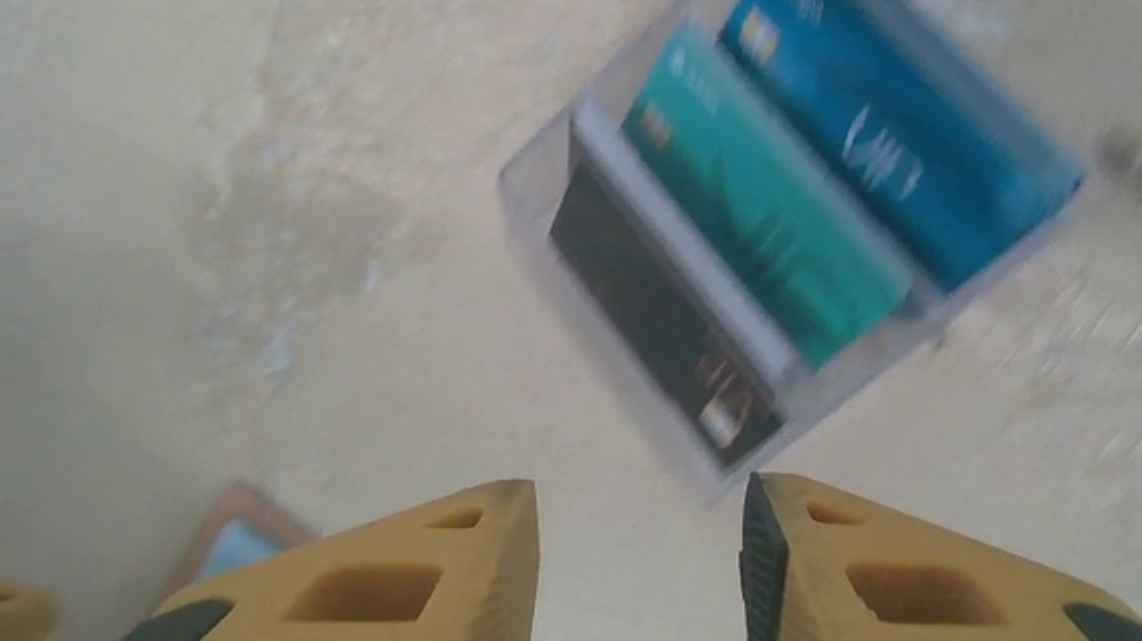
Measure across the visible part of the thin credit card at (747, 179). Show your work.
Physical span: about 8.5 cm
Edges: (654, 67), (871, 329)
Apparent span = sqrt((871 - 654)^2 + (329 - 67)^2) = 340 px
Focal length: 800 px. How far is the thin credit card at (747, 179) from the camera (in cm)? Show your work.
Distance from the camera = focal length * physical span / apparent span = 800 * 8.5 / 340 = 20.0 cm
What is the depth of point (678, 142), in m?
0.208
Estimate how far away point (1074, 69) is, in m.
0.235
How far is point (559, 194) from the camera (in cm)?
26.2
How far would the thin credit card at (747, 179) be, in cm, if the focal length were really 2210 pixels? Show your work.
Distance from the camera = focal length * physical span / apparent span = 2210 * 8.5 / 340 = 55.2 cm
